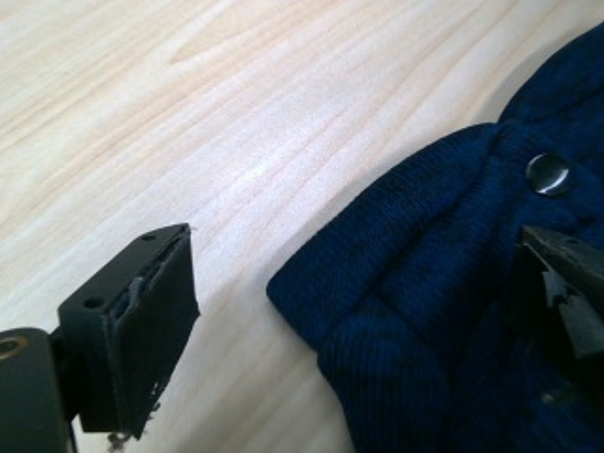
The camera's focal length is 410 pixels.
The z-distance from the camera to the surface at x=153, y=248 is 8.3 cm.
Of the surface at x=89, y=182 and the surface at x=603, y=261, the one nearer the lens is the surface at x=603, y=261.
The depth at the dark button located at x=548, y=174 is 11.7 cm.
